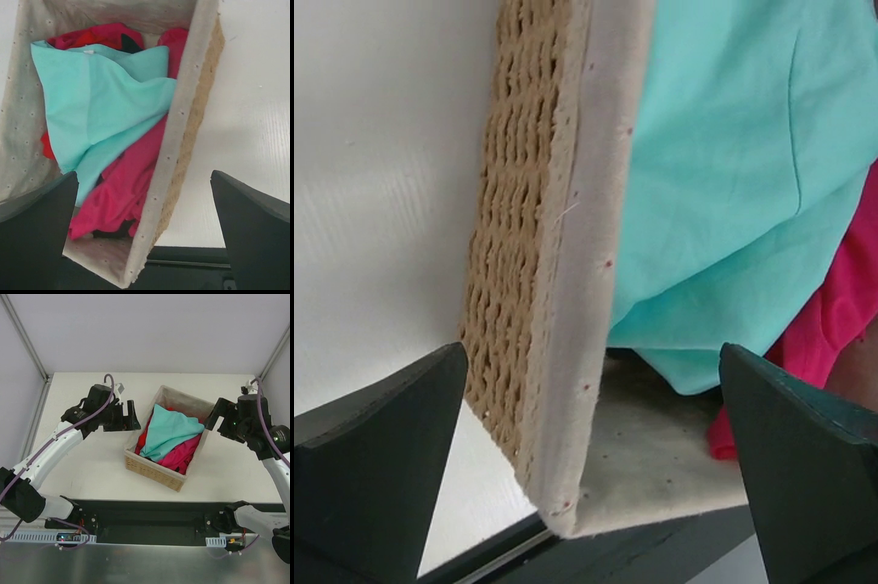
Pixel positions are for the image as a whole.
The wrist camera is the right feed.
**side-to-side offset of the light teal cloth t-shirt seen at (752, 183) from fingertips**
right 8.2 cm

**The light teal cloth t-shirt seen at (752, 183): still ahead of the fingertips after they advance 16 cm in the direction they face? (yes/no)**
no

